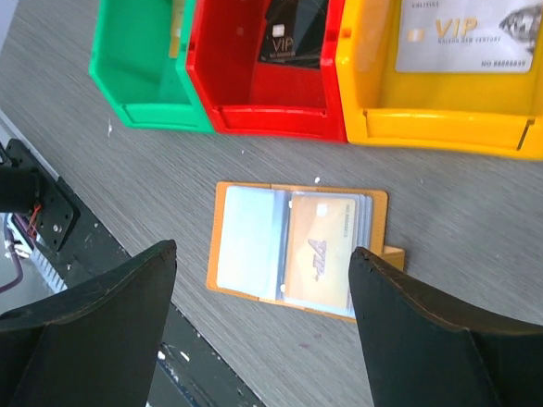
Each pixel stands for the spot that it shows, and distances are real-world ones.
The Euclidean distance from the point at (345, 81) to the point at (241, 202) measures 0.149m.
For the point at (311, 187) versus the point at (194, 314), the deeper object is the point at (194, 314).
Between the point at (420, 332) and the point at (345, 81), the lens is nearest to the point at (420, 332).
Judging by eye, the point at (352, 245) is 0.276m from the camera.
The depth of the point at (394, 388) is 0.096m.
